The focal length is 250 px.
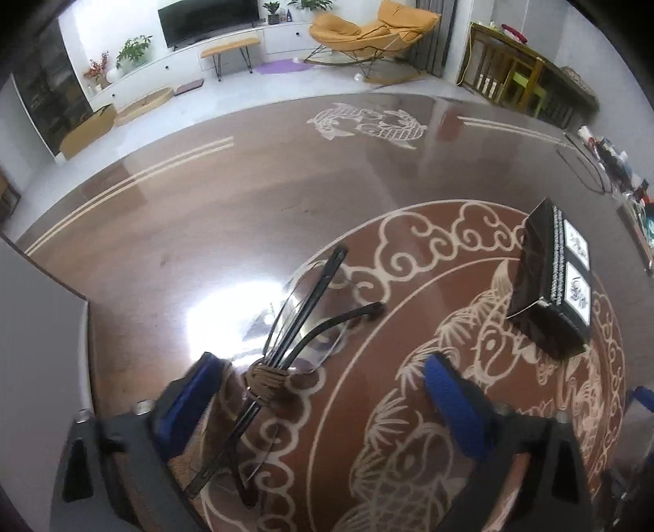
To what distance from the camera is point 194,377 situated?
0.300 ft

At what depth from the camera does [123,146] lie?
1.236 metres

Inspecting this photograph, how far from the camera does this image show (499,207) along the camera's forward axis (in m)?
0.170

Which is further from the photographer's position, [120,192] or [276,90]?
[276,90]

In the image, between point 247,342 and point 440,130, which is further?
point 440,130

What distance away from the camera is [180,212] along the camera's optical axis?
0.558 feet

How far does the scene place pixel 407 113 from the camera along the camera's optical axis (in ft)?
0.761

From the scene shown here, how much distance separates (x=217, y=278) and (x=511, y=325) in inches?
7.47

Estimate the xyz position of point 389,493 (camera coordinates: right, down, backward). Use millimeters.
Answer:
(35, 108, -93)

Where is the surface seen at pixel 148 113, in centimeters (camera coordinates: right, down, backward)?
(-148.3, -145.7, -142.3)

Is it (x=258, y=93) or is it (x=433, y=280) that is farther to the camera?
(x=258, y=93)

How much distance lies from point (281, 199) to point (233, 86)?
206.3 cm

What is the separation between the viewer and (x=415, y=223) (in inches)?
6.34

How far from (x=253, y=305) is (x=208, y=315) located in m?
0.028

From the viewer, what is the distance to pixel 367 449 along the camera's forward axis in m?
0.105

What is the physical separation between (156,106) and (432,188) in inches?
95.83

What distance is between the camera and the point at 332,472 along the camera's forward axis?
0.100m
